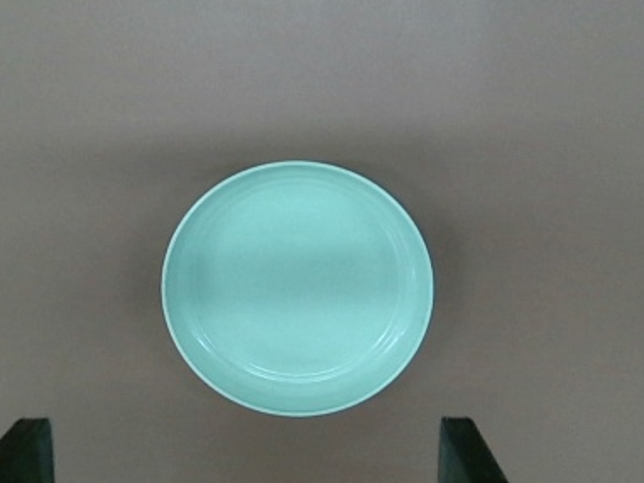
### Work out how far left or right the green plate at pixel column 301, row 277 is from the claw. Report lengths in cm.
right 1.9

### Would a 45 cm advance of the TCP along its approach vector fall short of the green plate? Return a boolean.
False

